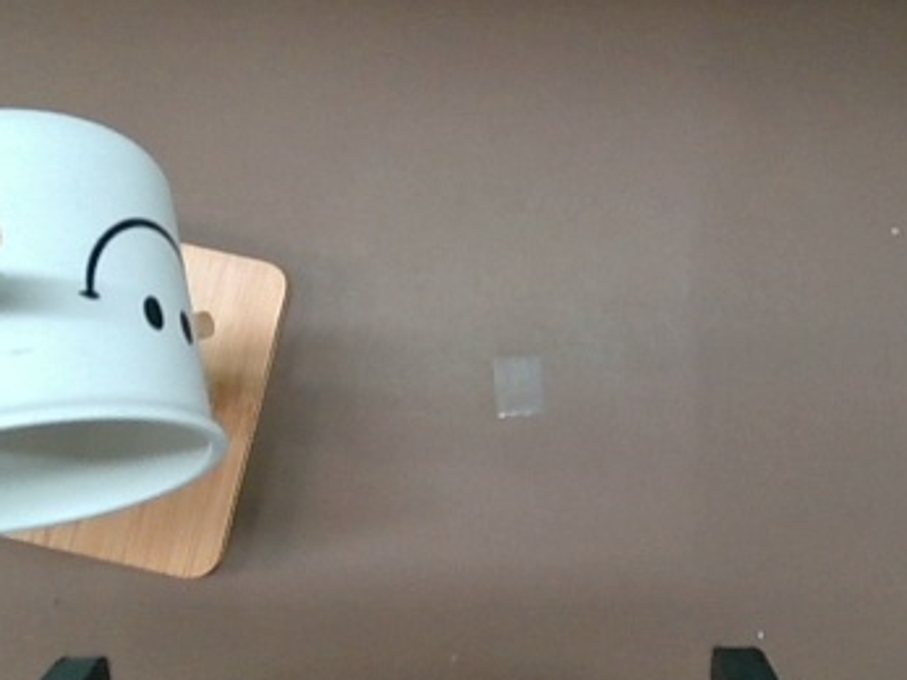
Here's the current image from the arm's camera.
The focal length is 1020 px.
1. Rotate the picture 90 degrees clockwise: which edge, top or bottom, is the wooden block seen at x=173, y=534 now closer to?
Top
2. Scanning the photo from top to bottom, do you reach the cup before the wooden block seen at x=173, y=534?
Yes
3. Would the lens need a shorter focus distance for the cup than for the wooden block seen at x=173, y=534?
Yes
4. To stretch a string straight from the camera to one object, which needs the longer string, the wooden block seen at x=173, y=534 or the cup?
The wooden block
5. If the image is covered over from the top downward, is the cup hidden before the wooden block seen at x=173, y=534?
Yes
